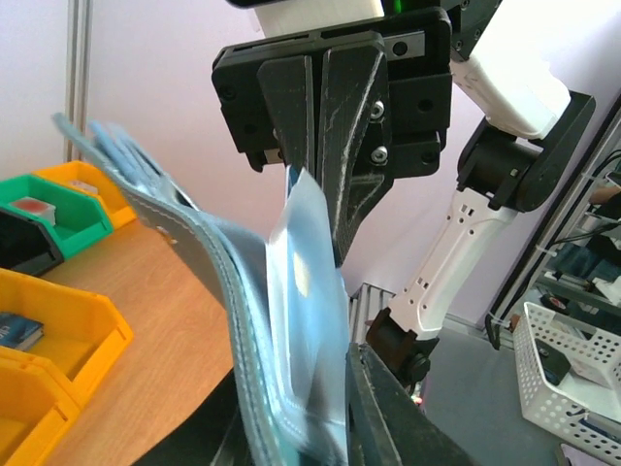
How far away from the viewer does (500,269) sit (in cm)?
77.8

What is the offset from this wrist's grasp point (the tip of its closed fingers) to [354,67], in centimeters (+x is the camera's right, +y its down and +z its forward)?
(1.6, -9.0, 3.6)

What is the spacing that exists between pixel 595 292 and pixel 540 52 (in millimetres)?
911

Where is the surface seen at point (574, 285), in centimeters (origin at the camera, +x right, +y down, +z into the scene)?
(83.9, 17.5, 117.9)

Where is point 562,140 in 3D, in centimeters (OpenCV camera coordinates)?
(25.4, -9.0, 37.5)

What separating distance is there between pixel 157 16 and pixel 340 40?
2.428ft

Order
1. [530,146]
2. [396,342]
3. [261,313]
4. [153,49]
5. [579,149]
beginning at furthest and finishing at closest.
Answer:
[153,49], [579,149], [396,342], [530,146], [261,313]

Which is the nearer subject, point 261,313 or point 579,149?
point 261,313

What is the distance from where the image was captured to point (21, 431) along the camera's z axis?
0.385 metres

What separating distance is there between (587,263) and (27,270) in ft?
4.751

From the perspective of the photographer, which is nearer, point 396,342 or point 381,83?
point 381,83

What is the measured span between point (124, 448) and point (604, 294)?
1.363 m

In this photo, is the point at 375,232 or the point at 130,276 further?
the point at 375,232

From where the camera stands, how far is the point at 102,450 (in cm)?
39.4

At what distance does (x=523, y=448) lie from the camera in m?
0.570

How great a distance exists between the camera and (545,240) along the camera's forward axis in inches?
28.37

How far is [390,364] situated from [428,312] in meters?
0.092

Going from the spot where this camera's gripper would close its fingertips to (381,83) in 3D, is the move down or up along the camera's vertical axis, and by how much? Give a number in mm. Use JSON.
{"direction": "up", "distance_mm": 86}

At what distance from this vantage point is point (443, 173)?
73.5cm

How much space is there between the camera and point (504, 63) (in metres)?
0.299

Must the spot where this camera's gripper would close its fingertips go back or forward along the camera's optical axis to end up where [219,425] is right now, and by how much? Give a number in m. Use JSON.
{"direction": "back", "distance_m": 0.039}

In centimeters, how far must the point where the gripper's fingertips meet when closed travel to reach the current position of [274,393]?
2.4

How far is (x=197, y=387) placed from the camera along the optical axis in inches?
19.51

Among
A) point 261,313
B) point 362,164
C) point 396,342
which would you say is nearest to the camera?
point 261,313

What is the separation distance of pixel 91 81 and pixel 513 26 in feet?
2.678

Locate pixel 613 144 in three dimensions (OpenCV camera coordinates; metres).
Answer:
(0.519, -0.146, 0.637)

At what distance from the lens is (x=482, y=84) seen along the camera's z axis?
1.018 feet
